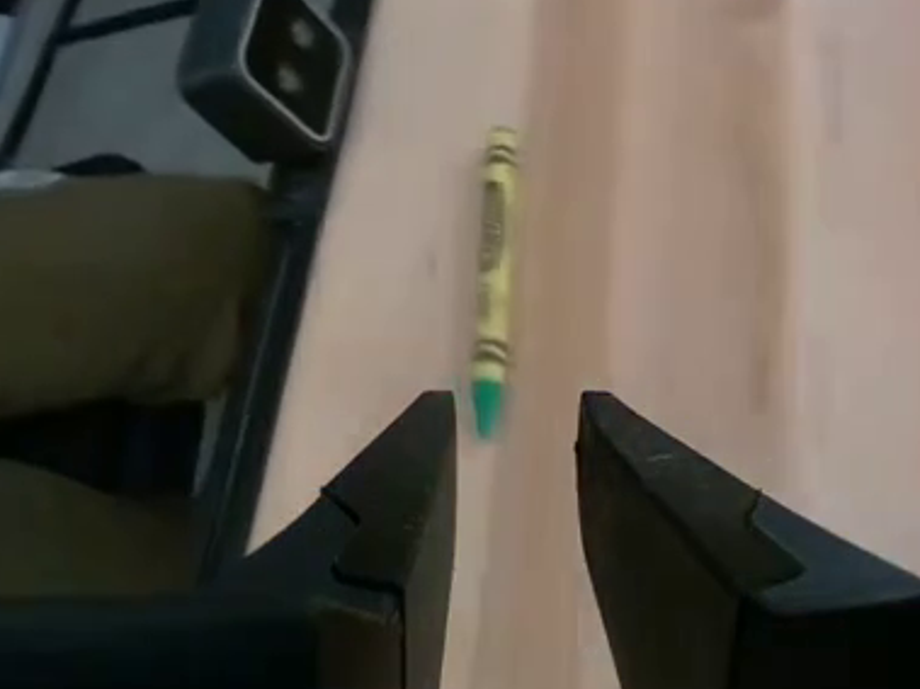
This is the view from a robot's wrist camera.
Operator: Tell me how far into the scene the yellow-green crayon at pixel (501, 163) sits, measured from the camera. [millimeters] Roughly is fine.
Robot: 228 millimetres.
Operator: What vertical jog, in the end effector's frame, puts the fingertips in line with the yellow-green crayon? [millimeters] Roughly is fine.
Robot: 14 millimetres up.
